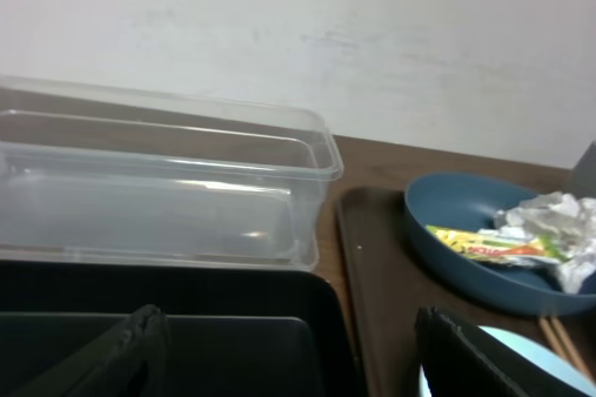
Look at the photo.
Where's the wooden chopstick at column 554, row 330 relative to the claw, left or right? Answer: That's right.
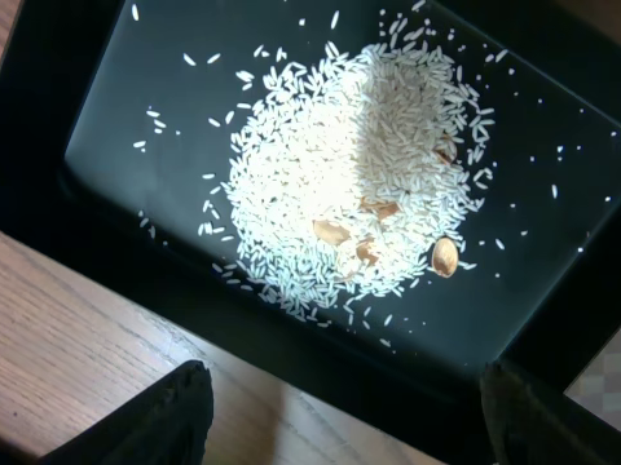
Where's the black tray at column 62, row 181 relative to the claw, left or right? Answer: That's left.
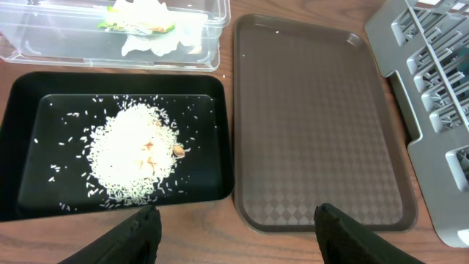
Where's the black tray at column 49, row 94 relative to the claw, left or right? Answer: That's left.
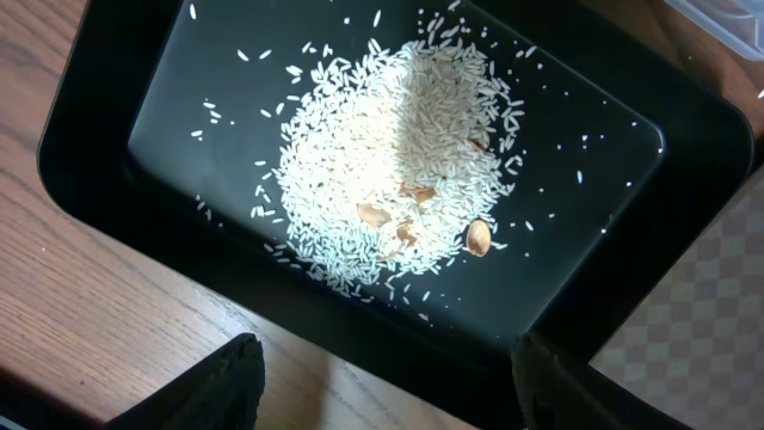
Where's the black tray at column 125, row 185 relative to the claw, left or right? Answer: That's left.
